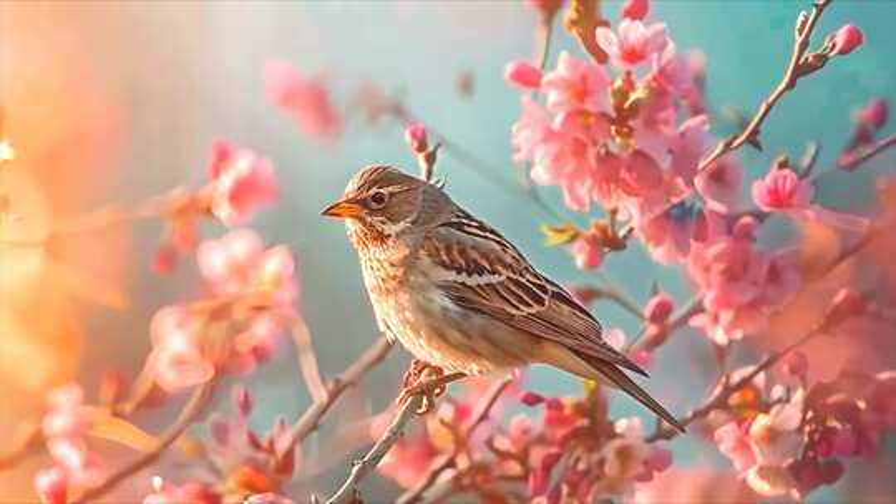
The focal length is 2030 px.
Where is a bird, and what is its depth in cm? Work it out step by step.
Position in the image: (465, 290)
Edges: (336, 201), (681, 430)
Size in pixels = √((681 − 336)² + (430 − 201)²) = 414 px
True size ≈ 13.8 cm
Distance = focal length × true size ÷ size in pixels = 2030 × 13.8 ÷ 414 = 67.7 cm
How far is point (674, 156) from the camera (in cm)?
67.3
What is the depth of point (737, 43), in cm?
72.6
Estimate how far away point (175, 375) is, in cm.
74.6
